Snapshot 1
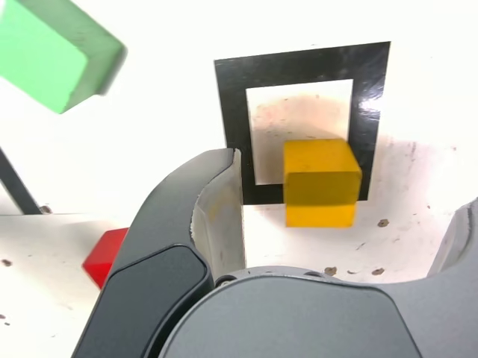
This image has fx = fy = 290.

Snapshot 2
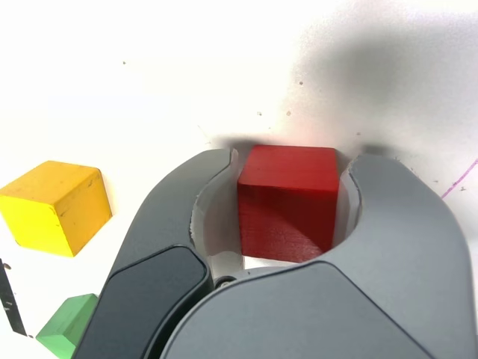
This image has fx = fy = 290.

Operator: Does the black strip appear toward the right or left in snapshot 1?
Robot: Left
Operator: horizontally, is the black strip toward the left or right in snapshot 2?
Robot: Left
